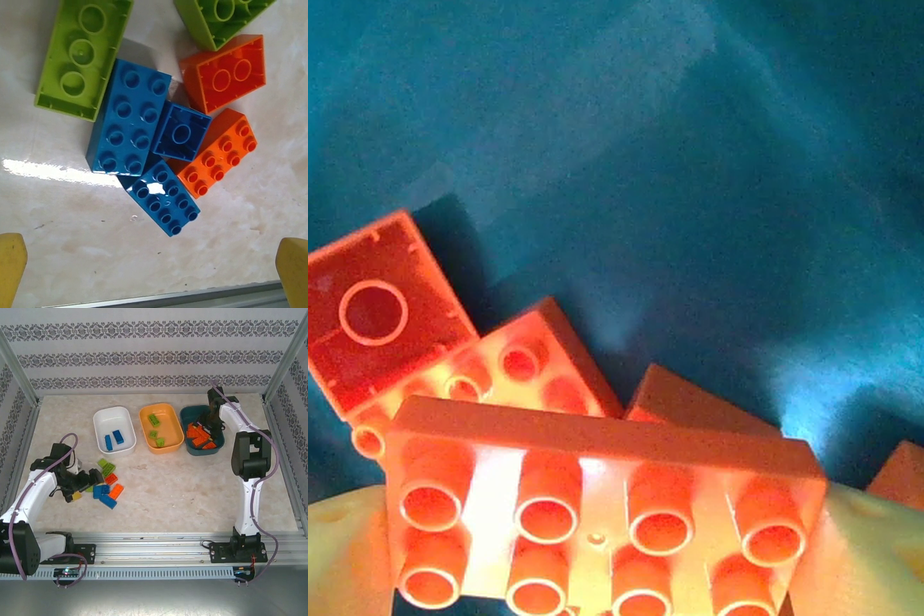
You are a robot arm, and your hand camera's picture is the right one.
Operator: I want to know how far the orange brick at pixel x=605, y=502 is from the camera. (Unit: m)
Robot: 0.083 metres.
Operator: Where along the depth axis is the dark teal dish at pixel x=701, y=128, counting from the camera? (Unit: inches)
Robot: 4.0 inches.
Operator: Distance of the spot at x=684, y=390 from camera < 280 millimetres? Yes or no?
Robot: Yes.
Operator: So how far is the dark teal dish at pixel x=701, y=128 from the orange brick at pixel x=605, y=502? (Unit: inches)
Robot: 2.6 inches.
